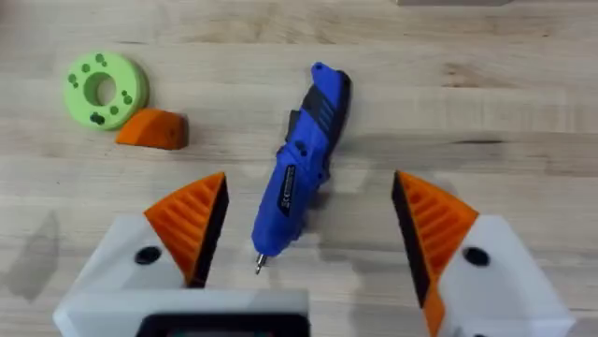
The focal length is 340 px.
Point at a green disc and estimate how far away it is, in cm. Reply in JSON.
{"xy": [105, 89], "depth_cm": 39.4}
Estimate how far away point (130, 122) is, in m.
0.32
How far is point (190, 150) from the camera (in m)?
0.39
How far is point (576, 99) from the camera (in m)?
0.36
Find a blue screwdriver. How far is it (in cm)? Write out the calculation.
Location: (304, 164)
Endpoints: (273, 255), (334, 69)
Size in the image = sqrt((334 - 273)^2 + (255 - 69)^2) = 196 px
Physical size ≈ 19.5 cm
Depth = focal length * physical size / size in the image = 340 * 19.5 / 196 = 33.8 cm
